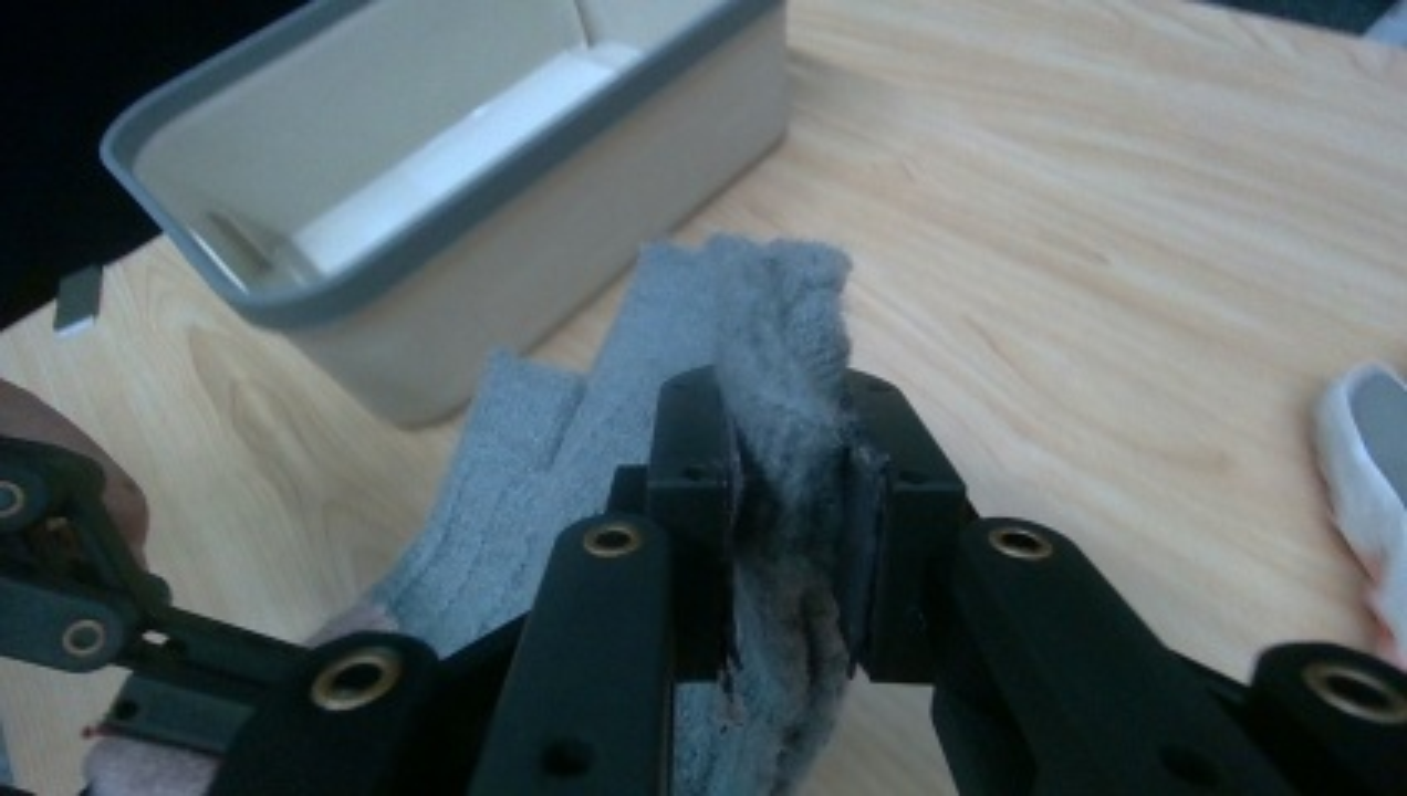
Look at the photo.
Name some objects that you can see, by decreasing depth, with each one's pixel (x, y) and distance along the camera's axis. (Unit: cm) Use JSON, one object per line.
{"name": "beige plastic bin", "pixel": [406, 194], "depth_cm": 38.8}
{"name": "white shoe", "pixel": [1362, 419], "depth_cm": 20.9}

